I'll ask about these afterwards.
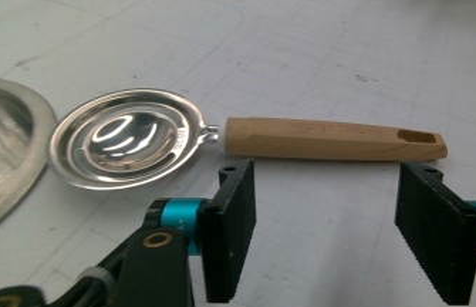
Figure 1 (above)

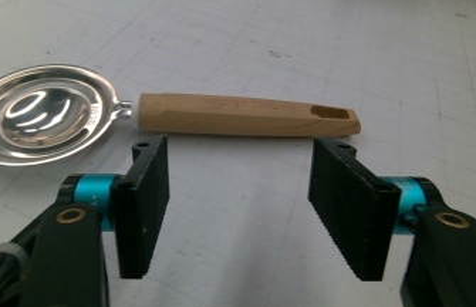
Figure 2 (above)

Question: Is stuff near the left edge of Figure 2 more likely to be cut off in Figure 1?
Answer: No

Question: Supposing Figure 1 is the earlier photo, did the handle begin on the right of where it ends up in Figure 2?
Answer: Yes

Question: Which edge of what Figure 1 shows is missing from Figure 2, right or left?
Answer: Left

